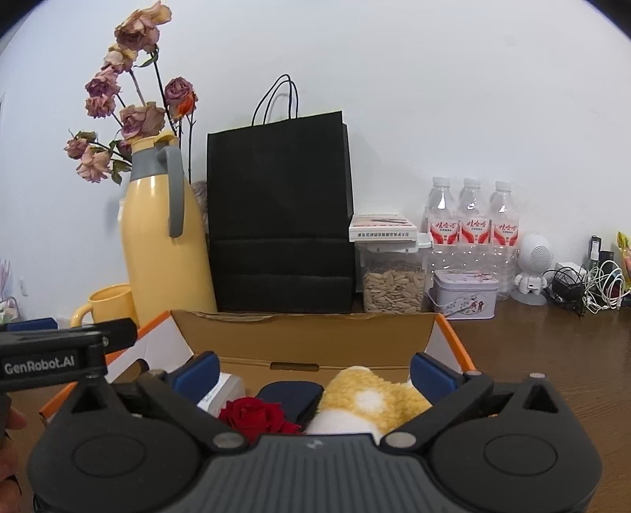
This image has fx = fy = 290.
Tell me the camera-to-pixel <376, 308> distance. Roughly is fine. 18 in
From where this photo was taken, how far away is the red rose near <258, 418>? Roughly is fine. 6 in
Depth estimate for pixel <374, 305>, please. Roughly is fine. 18 in
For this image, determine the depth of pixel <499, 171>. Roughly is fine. 18 in
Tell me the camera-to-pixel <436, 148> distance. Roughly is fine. 19 in
